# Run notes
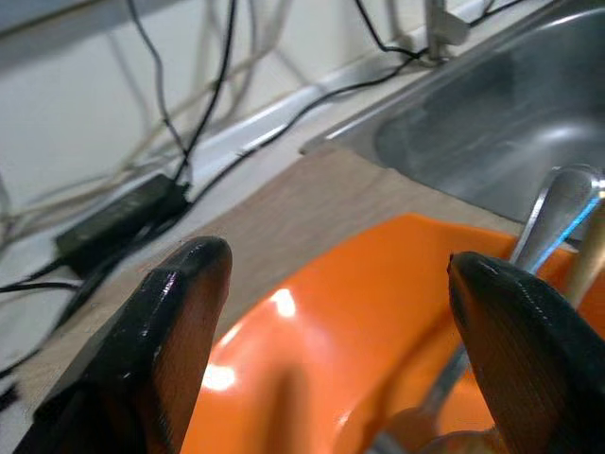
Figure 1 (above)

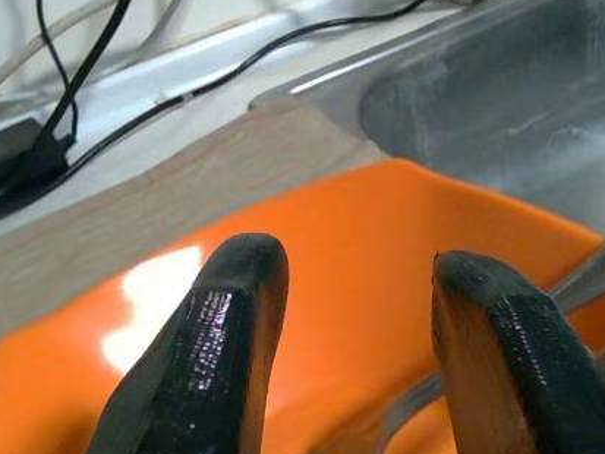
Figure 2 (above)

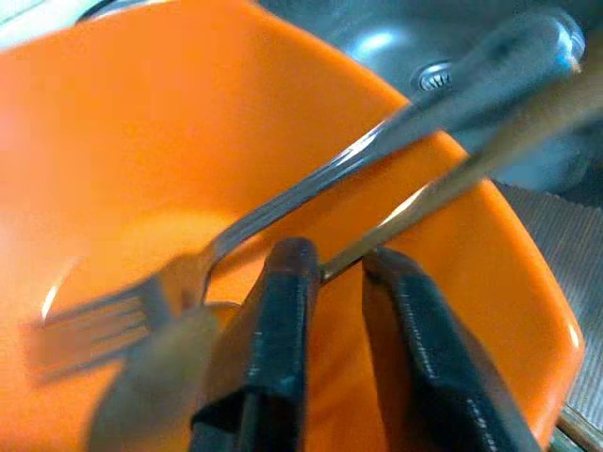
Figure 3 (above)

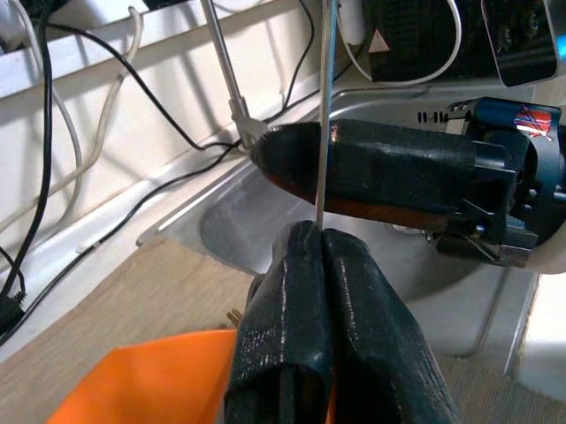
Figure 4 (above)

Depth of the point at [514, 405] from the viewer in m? 0.200
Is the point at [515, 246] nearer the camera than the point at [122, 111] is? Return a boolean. true
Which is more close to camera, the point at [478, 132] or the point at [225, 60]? point at [478, 132]
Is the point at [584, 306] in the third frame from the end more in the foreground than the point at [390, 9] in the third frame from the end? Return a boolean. true
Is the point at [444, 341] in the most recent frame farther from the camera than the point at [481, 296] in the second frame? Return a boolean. true
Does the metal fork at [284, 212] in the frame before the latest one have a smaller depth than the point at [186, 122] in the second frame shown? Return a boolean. true
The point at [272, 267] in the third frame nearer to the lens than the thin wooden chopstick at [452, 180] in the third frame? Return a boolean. true
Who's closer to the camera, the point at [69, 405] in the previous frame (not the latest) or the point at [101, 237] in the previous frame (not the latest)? point at [69, 405] in the previous frame (not the latest)
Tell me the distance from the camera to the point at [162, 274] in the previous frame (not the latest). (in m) 0.151
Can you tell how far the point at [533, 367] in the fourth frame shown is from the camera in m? 0.216
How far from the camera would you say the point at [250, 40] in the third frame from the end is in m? 0.500
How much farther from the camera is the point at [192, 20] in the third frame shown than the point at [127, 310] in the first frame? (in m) 0.075
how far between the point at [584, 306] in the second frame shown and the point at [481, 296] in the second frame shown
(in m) 0.089
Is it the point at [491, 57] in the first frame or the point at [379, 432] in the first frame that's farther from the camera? point at [491, 57] in the first frame
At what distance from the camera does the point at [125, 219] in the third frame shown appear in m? 0.165
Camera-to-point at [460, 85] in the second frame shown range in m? 0.511
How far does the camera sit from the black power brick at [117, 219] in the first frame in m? 0.372
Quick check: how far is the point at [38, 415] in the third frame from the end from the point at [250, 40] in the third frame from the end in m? 0.390
